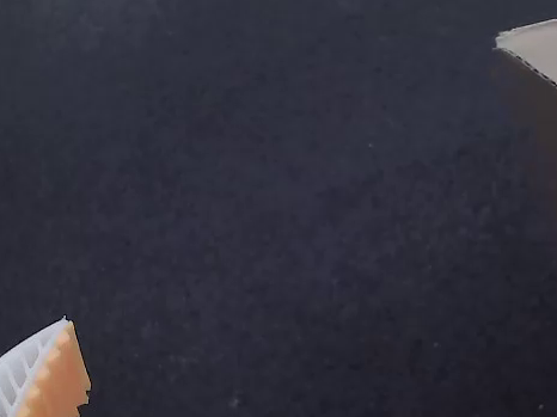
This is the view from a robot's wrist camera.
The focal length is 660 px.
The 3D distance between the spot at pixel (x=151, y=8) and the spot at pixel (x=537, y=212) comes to 31.3 cm.
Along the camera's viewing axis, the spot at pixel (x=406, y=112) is 36.9 cm out.
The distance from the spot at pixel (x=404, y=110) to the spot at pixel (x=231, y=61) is 11.9 cm.
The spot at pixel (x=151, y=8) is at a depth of 46.6 cm.
